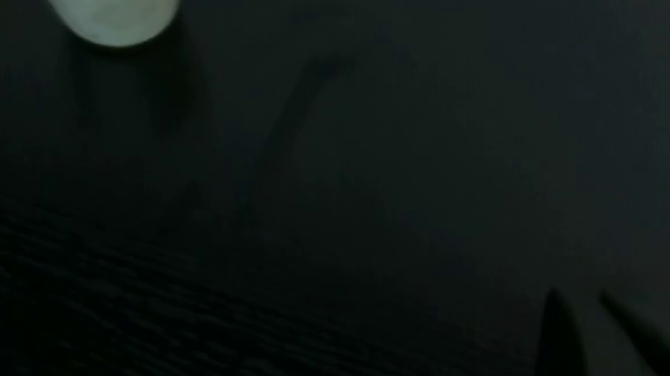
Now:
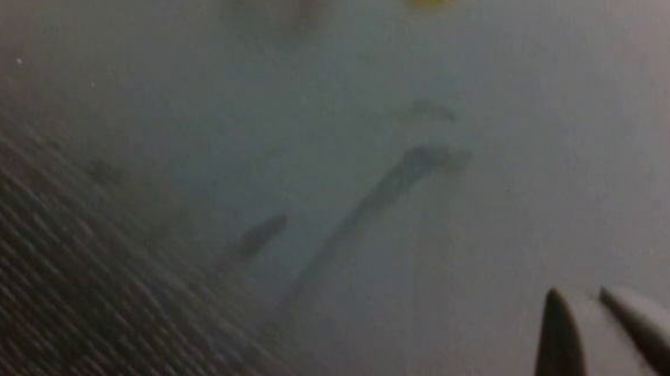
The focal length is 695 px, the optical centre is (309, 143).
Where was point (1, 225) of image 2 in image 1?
out of view
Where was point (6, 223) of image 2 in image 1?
out of view
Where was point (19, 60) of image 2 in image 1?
out of view
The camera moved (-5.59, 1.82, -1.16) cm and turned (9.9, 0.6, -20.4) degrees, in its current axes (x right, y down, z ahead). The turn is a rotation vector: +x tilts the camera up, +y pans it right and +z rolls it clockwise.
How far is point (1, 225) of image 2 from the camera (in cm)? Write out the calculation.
Same point in image 1: out of view, so can't triangulate
Depth ≈ 29.3 cm
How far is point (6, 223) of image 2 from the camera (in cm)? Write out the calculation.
Same point in image 1: out of view, so can't triangulate
Depth ≈ 29.4 cm
